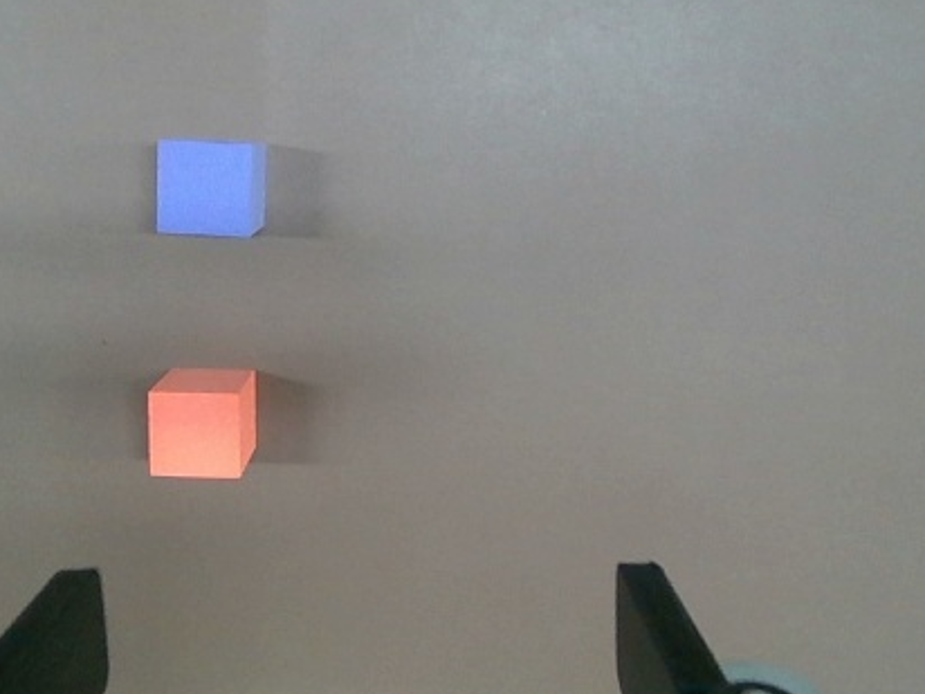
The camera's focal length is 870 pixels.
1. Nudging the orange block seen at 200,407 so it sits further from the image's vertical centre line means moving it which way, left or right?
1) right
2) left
2
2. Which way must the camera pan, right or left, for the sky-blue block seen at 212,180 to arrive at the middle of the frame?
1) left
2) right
1
